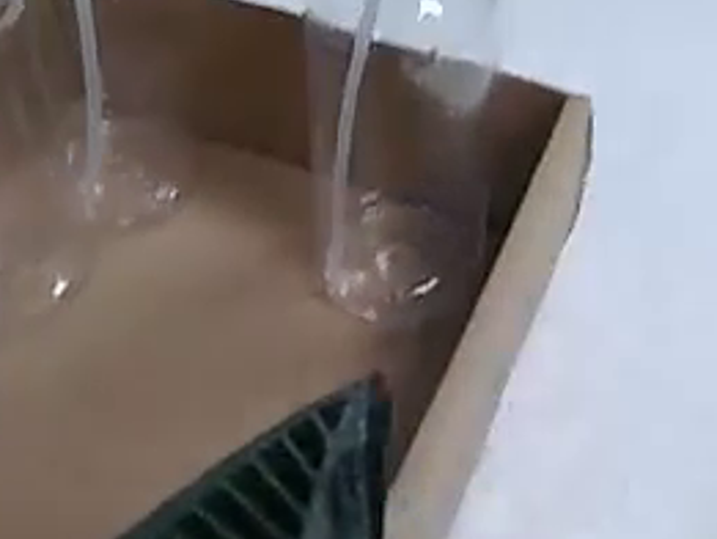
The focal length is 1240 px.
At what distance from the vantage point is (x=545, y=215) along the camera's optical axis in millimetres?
299

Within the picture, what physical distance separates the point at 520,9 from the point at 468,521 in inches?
7.86

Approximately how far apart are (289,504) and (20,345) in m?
0.232

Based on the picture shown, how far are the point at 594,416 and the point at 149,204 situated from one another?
0.451 feet

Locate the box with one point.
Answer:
(498, 287)

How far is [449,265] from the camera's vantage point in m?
0.326

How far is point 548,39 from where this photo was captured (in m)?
0.415

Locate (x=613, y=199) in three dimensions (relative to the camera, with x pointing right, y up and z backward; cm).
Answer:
(7.6, 2.1, -36.4)

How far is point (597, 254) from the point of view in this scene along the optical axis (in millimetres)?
351

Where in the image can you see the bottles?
[402,103]

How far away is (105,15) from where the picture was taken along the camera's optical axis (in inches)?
12.21

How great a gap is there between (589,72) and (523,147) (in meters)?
0.089

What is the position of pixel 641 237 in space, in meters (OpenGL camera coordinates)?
(0.082, 0.009, -0.355)

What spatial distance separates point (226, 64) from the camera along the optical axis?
0.352 meters

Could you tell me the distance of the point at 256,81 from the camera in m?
0.357

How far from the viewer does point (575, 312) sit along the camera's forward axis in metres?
0.338
